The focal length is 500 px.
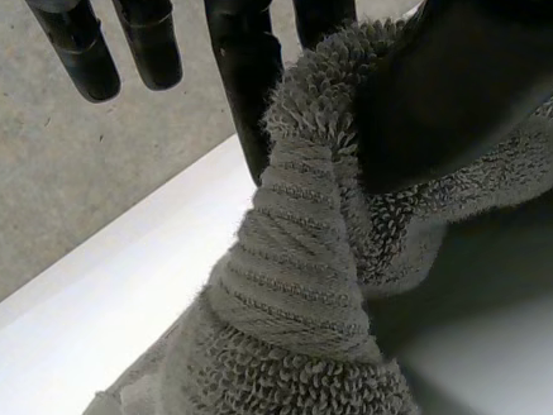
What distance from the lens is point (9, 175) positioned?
0.651 m

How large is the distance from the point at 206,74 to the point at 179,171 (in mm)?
145

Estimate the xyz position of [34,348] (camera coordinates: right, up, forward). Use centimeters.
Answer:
(-20.8, -12.2, 43.6)

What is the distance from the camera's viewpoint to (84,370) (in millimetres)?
360

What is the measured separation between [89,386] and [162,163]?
1.406ft

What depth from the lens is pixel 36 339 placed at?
1.477 ft

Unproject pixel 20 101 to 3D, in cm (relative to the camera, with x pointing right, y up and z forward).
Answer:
(-31.6, 13.1, 64.1)

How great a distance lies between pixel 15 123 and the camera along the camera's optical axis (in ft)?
2.112

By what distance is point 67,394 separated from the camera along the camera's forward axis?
34.2 cm

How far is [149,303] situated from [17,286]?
0.366 m

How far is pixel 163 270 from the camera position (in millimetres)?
451

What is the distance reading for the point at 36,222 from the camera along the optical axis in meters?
0.673

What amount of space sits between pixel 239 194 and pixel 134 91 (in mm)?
262

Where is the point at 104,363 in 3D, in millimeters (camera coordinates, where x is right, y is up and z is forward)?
(-121, -110, 352)

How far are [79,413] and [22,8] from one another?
1.686 ft

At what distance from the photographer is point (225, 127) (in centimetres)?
75.0

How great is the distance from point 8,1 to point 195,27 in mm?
225

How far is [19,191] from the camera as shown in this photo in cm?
65.9
